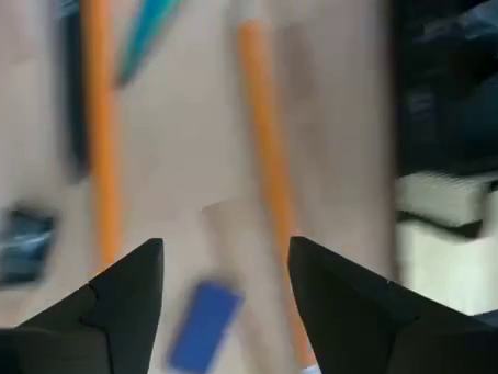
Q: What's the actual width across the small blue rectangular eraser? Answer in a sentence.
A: To grasp the small blue rectangular eraser, the gripper must open about 19 mm.
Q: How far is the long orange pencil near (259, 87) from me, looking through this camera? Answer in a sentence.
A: Seen from the camera, the long orange pencil near (259, 87) lies at a depth of 152 mm.
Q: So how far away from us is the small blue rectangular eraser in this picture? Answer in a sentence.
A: The distance from the camera to the small blue rectangular eraser is 161 mm.
